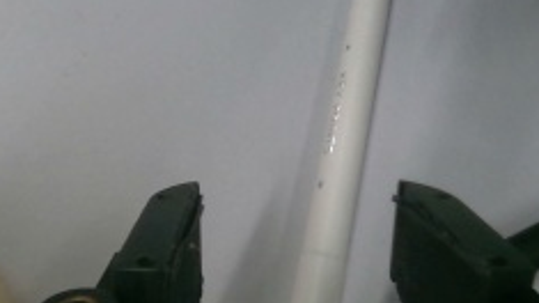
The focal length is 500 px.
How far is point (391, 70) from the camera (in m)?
0.164
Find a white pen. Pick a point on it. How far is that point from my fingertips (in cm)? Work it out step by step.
Where the fingertips would meet: pixel (288, 226), depth ≈ 11.4 cm
White pen: pixel (338, 136), depth ≈ 14.5 cm
Ahead = object depth − fingertip depth = 14.5 − 11.4 = 3.1 cm
Right of the fingertips ≈ 1.7 cm
Down from the fingertips ≈ -2.4 cm
Total distance = √(ahead² + right² + down²) = √(3.1² + 1.7² + (-2.4)²) = 4.3 cm
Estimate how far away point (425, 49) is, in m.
0.166
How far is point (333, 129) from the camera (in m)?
0.146
